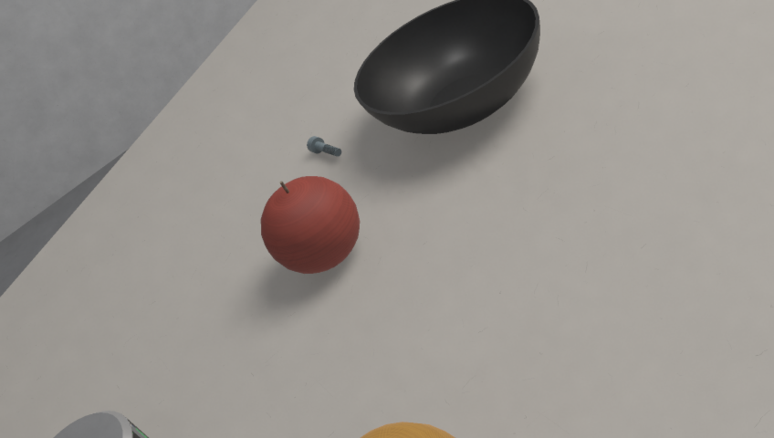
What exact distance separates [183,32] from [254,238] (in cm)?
226.1

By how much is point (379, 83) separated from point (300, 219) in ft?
0.658

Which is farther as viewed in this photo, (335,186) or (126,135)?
(126,135)

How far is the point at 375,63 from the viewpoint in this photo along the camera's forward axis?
0.703 m

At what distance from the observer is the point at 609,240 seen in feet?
1.620

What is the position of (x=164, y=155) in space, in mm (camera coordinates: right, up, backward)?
(-247, 71, -866)

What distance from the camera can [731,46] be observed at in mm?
579

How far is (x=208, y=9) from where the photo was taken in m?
2.756

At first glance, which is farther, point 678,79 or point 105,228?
point 105,228

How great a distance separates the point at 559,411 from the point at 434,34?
1.339 feet

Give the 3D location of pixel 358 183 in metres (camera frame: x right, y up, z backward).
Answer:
(-0.024, 0.030, -0.661)

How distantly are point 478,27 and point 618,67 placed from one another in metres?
0.142

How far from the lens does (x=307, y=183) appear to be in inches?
22.33

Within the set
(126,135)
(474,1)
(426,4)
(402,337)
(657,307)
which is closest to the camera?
(657,307)

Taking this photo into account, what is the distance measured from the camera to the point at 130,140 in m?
2.794

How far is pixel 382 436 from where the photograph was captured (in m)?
0.367

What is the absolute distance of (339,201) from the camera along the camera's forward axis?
1.847 ft
